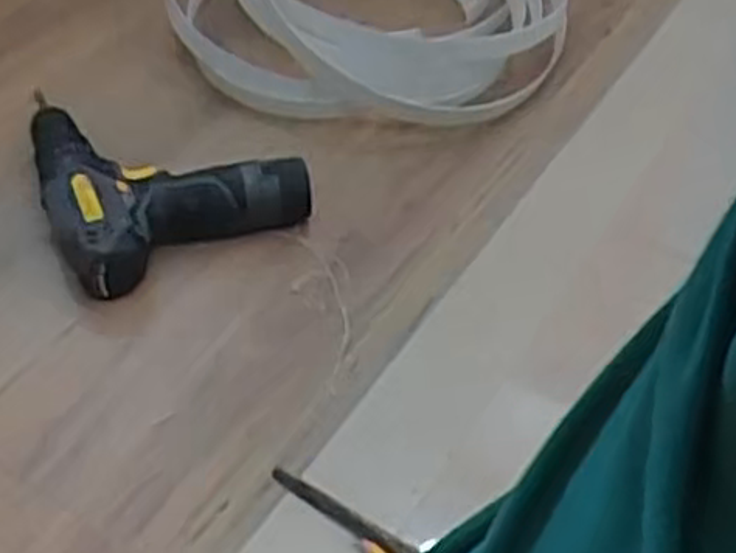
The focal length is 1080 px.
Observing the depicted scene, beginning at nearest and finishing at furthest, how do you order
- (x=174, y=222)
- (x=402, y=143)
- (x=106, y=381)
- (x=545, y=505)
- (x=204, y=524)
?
1. (x=545, y=505)
2. (x=204, y=524)
3. (x=106, y=381)
4. (x=174, y=222)
5. (x=402, y=143)

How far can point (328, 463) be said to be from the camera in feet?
2.241

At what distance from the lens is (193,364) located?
0.736 metres

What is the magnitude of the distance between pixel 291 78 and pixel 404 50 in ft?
0.320

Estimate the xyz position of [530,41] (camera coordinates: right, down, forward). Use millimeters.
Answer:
(136, -198, 911)

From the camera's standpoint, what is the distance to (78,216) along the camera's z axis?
76.3 cm

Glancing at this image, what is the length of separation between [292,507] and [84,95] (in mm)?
408

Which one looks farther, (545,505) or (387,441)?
(387,441)

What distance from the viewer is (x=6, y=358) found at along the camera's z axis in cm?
71.8

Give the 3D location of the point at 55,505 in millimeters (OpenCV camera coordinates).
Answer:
(-188, 138, 649)

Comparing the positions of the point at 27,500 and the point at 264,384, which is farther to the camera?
the point at 264,384

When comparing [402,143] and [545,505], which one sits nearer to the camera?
[545,505]

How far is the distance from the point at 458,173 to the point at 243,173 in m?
0.184

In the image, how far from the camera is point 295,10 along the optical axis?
889 mm

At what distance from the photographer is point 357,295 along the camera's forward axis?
78.8cm

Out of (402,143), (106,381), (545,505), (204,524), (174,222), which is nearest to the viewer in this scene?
(545,505)

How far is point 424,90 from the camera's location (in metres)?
0.898

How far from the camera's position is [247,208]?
0.808m

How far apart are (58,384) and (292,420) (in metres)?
0.158

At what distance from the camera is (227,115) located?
0.907m

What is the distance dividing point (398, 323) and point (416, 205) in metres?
0.118

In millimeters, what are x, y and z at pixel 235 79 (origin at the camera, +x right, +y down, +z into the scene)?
(-111, -163, 899)

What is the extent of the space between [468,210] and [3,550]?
429 millimetres
